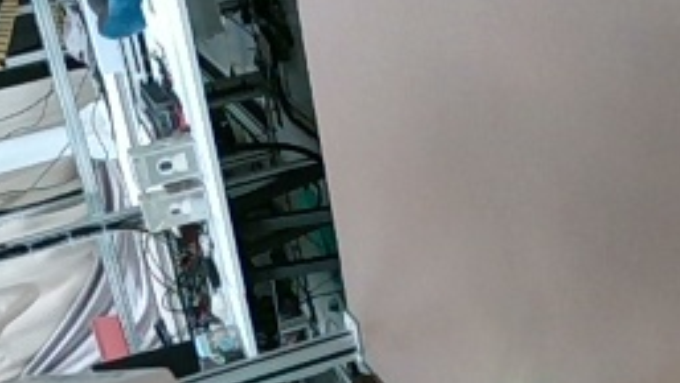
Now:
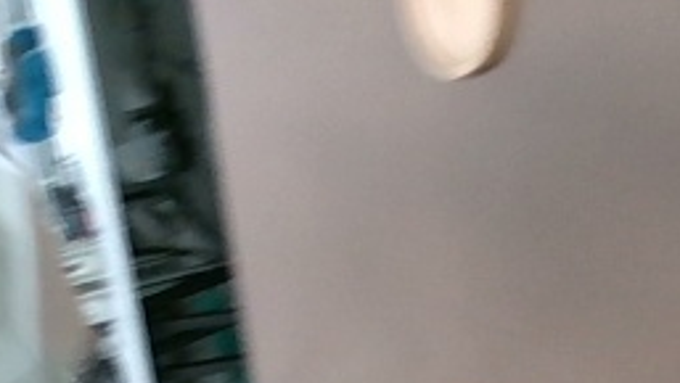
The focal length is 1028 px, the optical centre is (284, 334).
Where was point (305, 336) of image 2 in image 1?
[396, 237]
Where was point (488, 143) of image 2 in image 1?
[596, 12]
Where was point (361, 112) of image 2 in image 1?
out of view
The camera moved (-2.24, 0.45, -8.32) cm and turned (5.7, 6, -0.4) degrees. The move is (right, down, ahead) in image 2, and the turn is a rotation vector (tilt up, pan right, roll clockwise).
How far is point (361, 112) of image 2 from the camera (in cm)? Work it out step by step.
Match in image 1: out of view, so can't triangulate
Estimated depth ≈ 102.2 cm
